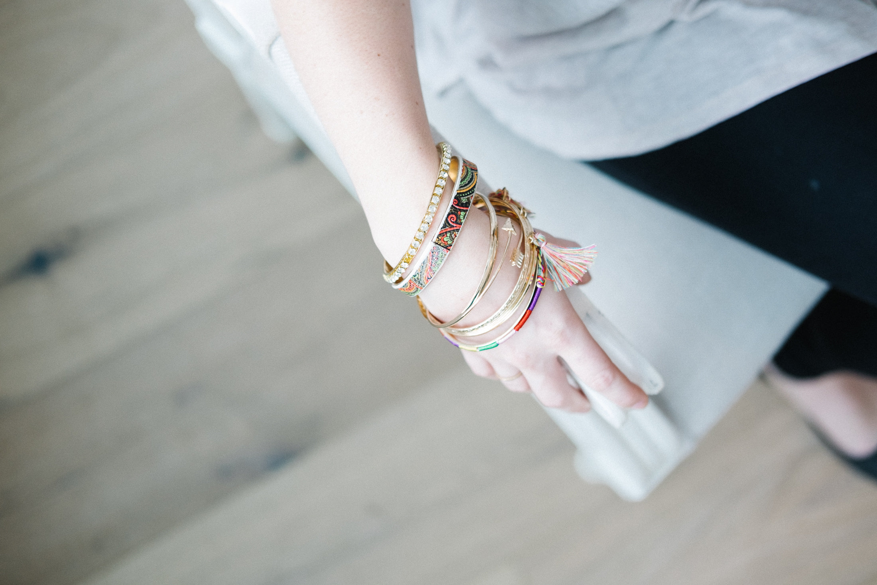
breadth of the pastel tassel charm at pixel (564, 262)	0.021 m
